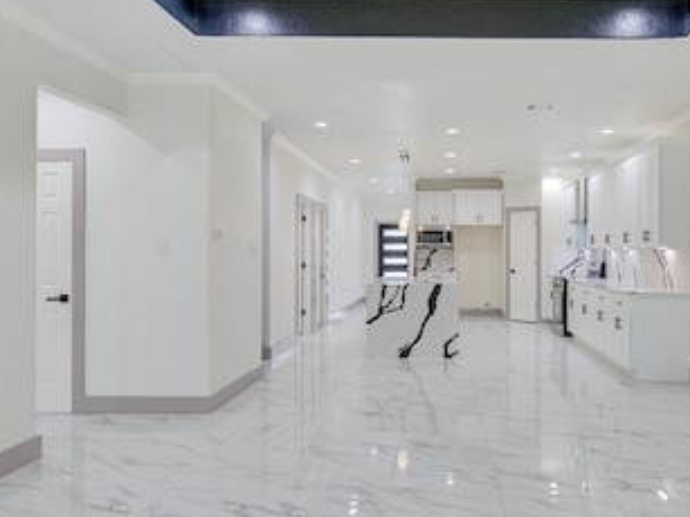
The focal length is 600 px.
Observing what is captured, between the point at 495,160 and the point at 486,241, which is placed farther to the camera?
the point at 486,241

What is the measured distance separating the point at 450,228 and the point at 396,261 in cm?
324

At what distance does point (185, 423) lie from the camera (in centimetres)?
462

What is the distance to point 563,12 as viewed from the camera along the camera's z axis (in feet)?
11.4

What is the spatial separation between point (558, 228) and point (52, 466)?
8016mm

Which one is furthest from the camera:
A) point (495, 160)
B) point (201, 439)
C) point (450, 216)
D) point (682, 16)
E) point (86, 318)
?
point (450, 216)

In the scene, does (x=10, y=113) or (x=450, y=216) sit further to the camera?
(x=450, y=216)

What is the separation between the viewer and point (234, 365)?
210 inches

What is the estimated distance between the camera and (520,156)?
8.02 metres

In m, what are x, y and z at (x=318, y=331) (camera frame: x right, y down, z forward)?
(-0.33, 1.11, 9.34)

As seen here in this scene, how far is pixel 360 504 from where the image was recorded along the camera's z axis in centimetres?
303

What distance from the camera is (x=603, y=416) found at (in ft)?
14.3

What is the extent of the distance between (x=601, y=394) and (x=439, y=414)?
62.1 inches

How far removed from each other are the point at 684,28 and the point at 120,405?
483 centimetres

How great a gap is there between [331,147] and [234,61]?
3.52 meters

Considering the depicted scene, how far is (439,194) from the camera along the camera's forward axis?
10603mm

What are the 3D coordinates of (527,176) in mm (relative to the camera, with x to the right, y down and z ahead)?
(3205, -1431, 9918)

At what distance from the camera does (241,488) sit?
3.33 metres

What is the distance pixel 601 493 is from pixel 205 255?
325 cm

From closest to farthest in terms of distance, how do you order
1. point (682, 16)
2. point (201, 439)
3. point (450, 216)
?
point (682, 16)
point (201, 439)
point (450, 216)

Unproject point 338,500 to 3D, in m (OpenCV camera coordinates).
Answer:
(-0.01, 1.22, 3.11)

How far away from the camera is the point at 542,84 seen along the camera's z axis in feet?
14.6

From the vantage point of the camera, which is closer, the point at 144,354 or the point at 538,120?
the point at 144,354
